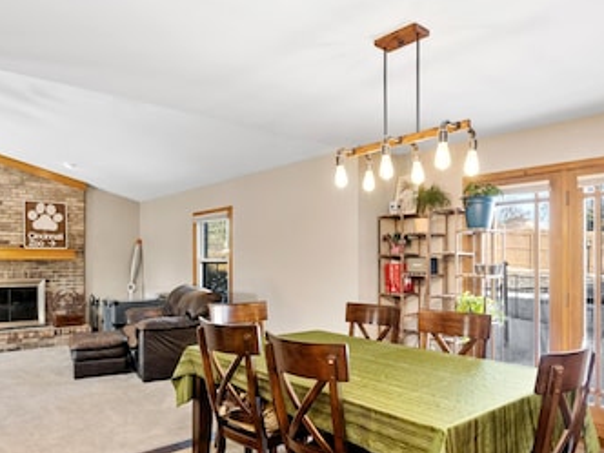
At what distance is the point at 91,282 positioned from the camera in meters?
8.65

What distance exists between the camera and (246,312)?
3707mm

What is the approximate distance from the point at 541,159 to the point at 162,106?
117 inches

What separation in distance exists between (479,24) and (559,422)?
179 centimetres

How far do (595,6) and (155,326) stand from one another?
4656 millimetres

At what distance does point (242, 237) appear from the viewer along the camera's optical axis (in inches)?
252

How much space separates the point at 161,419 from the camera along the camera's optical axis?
393cm

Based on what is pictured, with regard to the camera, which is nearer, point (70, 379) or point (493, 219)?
point (493, 219)

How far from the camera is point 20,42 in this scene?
291 cm

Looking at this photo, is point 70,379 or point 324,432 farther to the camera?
point 70,379

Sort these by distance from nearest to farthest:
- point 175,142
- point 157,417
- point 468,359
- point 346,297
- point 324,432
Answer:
point 324,432 → point 468,359 → point 157,417 → point 346,297 → point 175,142

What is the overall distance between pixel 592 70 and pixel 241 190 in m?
4.50

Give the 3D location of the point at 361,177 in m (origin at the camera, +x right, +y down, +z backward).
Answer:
(0.60, -0.46, -4.78)

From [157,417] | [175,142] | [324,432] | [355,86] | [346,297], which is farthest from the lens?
[175,142]

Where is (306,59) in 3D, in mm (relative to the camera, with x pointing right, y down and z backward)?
(38, -922, -2799)

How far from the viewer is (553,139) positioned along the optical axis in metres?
3.61

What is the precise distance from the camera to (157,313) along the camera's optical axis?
673 centimetres

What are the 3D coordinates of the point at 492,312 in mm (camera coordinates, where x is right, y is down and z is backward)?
(1574, 711, -3883)

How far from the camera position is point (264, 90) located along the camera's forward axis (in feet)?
11.0

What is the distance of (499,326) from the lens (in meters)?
3.98

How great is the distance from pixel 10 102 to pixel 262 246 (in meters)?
2.95

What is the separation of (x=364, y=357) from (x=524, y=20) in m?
1.81

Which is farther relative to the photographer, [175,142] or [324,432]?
[175,142]
